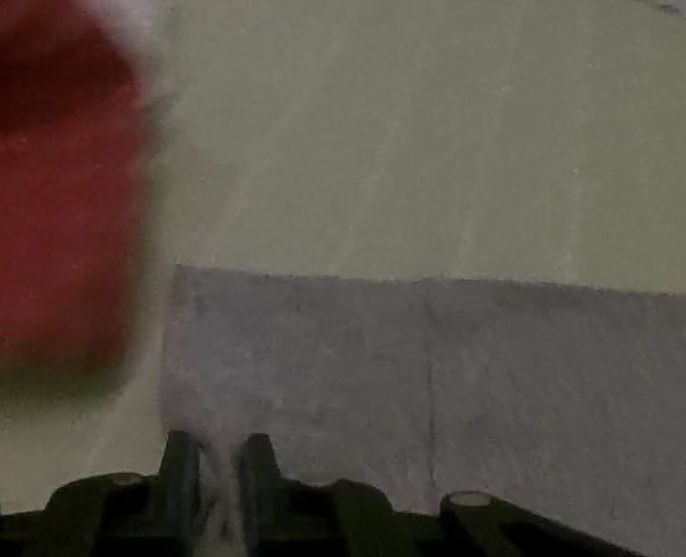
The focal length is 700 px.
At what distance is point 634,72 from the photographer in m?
0.326

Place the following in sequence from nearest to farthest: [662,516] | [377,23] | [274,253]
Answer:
[662,516], [274,253], [377,23]

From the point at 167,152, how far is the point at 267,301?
0.072 meters

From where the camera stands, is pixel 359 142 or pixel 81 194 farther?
pixel 359 142

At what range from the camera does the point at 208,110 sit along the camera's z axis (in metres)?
0.253

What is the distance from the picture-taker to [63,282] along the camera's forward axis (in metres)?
0.172

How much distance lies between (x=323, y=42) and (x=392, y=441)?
0.184 meters

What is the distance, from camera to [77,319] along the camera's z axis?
6.81 inches

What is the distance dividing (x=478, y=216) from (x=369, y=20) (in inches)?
4.77

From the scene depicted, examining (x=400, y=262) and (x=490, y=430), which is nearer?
(x=490, y=430)

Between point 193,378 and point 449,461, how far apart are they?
7.2cm

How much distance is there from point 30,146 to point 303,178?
0.095m

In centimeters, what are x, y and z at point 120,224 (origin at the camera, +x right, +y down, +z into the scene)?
(-6.1, -1.5, 18.4)

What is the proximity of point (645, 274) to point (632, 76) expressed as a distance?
0.133m

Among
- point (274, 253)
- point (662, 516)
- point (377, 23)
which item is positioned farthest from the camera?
point (377, 23)

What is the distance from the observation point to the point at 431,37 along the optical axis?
1.005 ft

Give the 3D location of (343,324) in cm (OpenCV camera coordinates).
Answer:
(0.0, 1.3, 20.0)

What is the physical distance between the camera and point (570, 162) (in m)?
0.271

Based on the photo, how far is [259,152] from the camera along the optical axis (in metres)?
0.244

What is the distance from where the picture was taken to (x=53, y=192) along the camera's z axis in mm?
179

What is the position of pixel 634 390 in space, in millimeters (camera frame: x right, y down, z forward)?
(91, 34, 200)

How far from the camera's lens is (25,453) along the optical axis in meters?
0.166

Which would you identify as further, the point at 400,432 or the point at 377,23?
the point at 377,23
